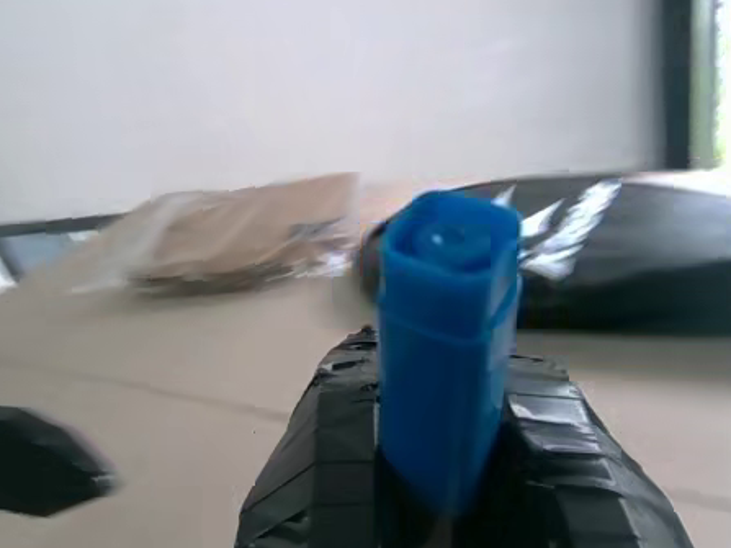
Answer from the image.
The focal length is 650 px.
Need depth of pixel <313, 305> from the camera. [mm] 526 mm, roughly.
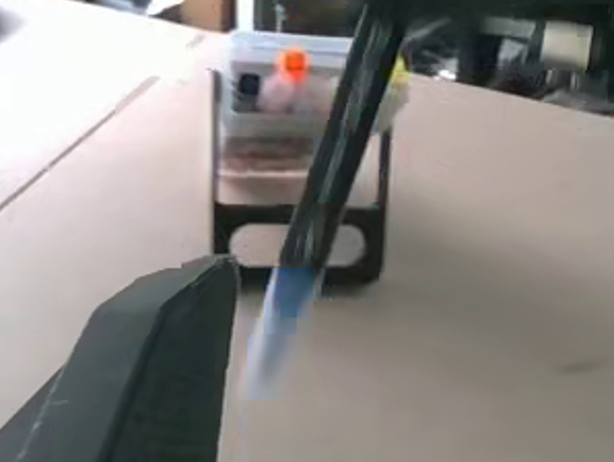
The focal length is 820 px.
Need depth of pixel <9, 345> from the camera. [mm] 310 mm, roughly.
